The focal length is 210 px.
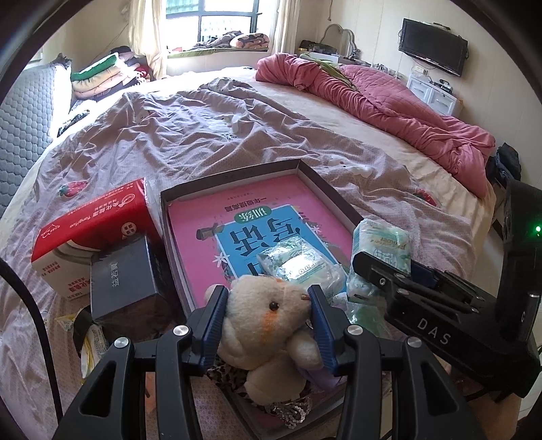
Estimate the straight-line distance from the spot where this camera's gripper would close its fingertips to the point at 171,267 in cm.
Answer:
10.4

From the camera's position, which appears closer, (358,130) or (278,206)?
(278,206)

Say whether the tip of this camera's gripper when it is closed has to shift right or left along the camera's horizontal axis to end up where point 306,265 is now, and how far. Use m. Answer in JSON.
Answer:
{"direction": "right", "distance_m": 0.034}

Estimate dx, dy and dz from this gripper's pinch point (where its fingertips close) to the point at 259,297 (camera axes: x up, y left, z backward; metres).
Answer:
(0.002, 0.005, 0.022)

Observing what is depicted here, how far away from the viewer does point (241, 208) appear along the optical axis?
27.6 cm

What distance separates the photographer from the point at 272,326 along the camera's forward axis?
0.099 meters

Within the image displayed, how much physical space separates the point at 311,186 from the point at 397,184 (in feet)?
0.644

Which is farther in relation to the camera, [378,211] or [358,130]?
[358,130]

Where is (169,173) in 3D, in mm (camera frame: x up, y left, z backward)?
(113, 177, -330)

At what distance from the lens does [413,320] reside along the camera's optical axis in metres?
0.082

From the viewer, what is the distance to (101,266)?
0.149m

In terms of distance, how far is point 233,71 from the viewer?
3.833ft

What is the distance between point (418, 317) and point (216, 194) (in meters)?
0.274

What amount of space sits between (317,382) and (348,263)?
159 millimetres

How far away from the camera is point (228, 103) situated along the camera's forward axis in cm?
53.2

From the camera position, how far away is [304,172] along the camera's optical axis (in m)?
0.322

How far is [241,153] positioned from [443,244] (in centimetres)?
39.4

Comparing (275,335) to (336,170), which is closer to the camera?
(275,335)

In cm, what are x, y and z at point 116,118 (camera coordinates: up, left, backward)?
(34.5, 44.5, -40.8)

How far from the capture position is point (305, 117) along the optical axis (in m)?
0.528

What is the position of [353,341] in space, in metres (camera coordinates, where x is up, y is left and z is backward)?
(-0.041, -0.033, -0.069)

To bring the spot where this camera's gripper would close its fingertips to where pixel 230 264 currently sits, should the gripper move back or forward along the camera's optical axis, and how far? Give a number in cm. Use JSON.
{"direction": "forward", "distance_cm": 9.2}

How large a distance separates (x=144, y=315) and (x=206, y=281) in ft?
0.250

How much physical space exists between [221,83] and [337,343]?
83.7 centimetres

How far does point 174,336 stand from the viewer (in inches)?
2.75

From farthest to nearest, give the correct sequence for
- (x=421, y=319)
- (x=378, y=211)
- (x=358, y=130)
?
(x=358, y=130) → (x=378, y=211) → (x=421, y=319)

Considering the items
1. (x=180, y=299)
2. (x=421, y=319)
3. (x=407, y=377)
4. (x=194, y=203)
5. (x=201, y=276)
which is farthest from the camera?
(x=194, y=203)
